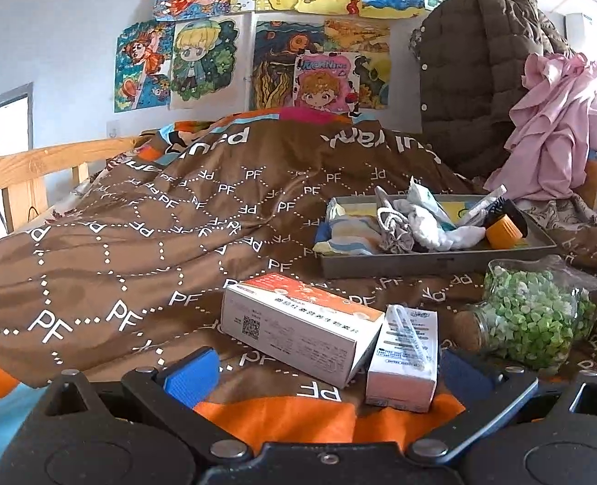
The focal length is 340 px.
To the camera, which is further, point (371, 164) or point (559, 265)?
point (371, 164)

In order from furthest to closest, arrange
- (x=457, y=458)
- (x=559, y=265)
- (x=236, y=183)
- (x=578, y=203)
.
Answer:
(x=236, y=183) > (x=578, y=203) > (x=559, y=265) > (x=457, y=458)

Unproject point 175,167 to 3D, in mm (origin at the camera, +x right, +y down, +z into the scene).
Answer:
(-287, -177, 754)

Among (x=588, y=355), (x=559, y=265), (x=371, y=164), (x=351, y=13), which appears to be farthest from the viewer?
(x=351, y=13)

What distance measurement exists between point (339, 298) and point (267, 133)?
615 millimetres

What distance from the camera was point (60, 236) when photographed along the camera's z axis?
0.328m

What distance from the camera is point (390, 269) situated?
17.54 inches

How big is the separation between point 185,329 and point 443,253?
1.085 ft

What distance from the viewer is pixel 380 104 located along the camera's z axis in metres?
1.241

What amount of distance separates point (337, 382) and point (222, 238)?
1.055 ft

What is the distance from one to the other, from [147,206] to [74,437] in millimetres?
492

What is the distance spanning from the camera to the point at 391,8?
1.106 metres

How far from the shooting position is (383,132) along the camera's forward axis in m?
0.841

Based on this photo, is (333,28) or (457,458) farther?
(333,28)

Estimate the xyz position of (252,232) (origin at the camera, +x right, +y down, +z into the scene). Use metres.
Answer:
(-0.075, -0.016, 0.559)

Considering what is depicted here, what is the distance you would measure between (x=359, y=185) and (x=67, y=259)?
58.8 cm

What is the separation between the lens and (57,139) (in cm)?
120.0

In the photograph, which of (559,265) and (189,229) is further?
(189,229)

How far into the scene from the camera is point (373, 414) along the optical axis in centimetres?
22.6

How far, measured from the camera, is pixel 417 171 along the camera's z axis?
742 millimetres

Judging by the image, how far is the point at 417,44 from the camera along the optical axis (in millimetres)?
1020

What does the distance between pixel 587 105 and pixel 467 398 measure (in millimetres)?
779

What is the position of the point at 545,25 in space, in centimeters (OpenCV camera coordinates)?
(80.9, -77.5, 76.3)
